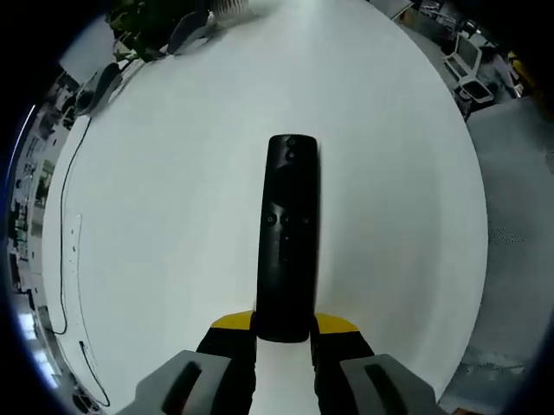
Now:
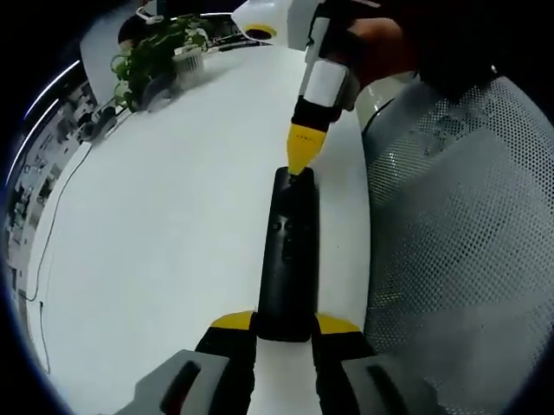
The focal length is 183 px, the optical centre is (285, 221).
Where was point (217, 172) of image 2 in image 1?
[391, 151]
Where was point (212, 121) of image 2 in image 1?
[325, 69]
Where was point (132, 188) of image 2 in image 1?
[233, 163]
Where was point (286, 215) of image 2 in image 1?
moved
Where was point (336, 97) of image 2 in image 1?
moved
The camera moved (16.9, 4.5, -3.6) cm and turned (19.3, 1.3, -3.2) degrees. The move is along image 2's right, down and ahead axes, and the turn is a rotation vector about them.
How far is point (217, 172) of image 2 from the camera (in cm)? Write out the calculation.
Match in image 1: (391, 151)
Lens distortion: too large to triangulate
Estimated depth ~ 18.7 cm
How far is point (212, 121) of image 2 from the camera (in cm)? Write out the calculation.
Match in image 1: (325, 69)
Lens distortion: too large to triangulate
Estimated depth ~ 24.5 cm
